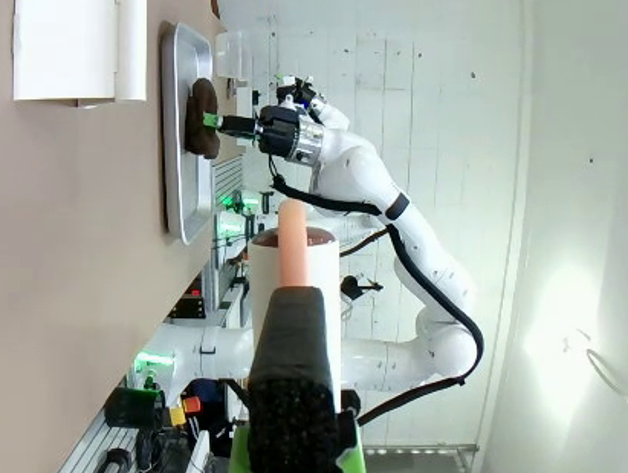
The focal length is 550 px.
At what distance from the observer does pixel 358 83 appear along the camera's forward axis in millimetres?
3966

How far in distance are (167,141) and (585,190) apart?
2.87 meters

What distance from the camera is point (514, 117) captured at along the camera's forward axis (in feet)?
12.79

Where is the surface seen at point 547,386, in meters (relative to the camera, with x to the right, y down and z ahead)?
(1.536, 0.936, 3.303)

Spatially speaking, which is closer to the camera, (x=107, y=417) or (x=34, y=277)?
(x=34, y=277)

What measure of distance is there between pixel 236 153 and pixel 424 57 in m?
1.87

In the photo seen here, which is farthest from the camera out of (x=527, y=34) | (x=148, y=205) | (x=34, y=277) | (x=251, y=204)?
(x=527, y=34)

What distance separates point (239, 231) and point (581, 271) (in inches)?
79.51

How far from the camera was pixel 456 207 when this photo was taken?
4058mm

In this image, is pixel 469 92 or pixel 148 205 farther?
pixel 469 92

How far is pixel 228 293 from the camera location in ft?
8.63

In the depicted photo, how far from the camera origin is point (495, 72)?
3855 millimetres

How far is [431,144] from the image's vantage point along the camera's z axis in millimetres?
3996

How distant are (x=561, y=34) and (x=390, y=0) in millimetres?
1258

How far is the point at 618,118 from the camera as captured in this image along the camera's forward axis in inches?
104.21

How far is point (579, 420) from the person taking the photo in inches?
111.47

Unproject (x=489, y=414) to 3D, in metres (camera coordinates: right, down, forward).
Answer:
(1.465, 1.416, 4.240)

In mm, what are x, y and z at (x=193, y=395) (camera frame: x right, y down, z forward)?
(-296, 394, 1316)

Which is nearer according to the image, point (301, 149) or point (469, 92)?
point (301, 149)

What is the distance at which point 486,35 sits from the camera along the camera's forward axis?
3808 millimetres

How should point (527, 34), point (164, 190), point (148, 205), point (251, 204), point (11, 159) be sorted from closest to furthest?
point (11, 159), point (148, 205), point (164, 190), point (251, 204), point (527, 34)

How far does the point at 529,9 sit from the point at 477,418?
3.26 metres

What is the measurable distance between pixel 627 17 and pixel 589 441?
227.0 cm
